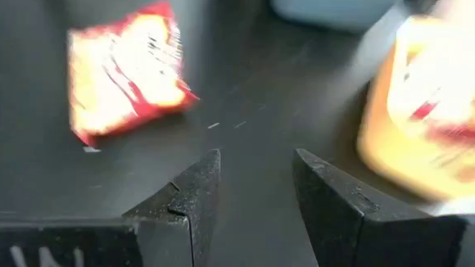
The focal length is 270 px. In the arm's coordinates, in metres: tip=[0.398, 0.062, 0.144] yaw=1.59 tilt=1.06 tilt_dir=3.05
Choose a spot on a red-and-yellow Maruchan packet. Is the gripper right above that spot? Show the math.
Red-and-yellow Maruchan packet: at (128, 88)
Spot straight below the gripper: (214, 251)
Gap right in the picture ≈ -0.096 m
Gap up in the picture ≈ 0.128 m
Picture right, in the arm's axes = (cos(yaw), sin(yaw)) = (cos(1.59), sin(1.59)) = (-0.019, 1.000)
Picture up, in the arm's axes = (-sin(yaw), cos(yaw)) = (-1.000, -0.019)
Move = gap right × picture right + gap up × picture up = -0.096 × (-0.019, 1.000) + 0.128 × (-1.000, -0.019) = (-0.126, -0.098) m
Goal = tip + move = (0.398, 0.062) + (-0.126, -0.098) = (0.272, -0.036) m
Length of the move = √((-0.126)² + (-0.098)²) = 0.160 m
Lined up (within 0.02 m)? 0.160 ≥ 0.02, so no
